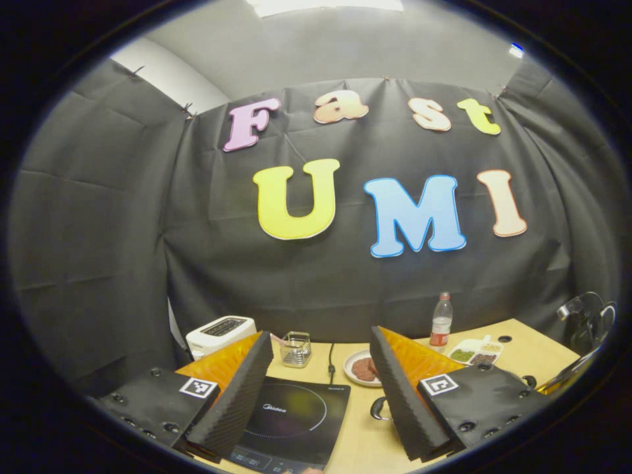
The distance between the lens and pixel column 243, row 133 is 0.934 metres.
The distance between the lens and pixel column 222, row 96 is 2.019 metres.
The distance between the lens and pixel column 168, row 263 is 0.850 metres.
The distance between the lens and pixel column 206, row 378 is 0.072 metres.
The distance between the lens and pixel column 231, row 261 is 0.825 metres.
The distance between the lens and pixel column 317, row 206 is 0.793 metres.
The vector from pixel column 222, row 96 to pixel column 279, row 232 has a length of 2.696 metres.
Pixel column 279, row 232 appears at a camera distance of 0.808 metres.
